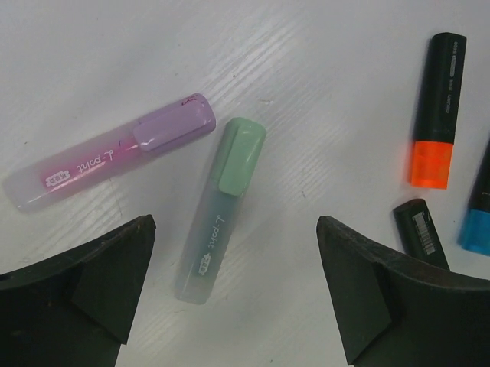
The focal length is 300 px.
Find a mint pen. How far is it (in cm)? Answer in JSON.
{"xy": [243, 137], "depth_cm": 17.4}
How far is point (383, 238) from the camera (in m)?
0.220
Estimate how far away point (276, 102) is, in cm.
18.9
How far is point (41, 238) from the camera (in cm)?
17.2
